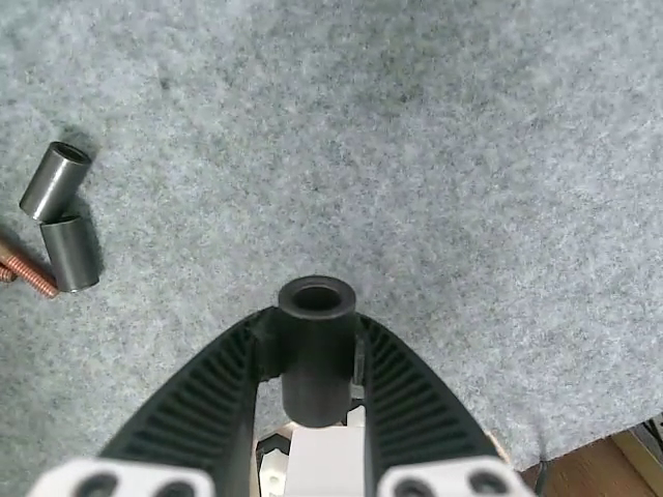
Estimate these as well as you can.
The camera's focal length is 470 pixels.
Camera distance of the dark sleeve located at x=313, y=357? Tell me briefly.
Roughly 118 mm from the viewpoint.
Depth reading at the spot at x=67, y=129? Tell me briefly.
Roughly 219 mm.
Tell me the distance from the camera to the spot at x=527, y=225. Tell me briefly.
Roughly 228 mm.
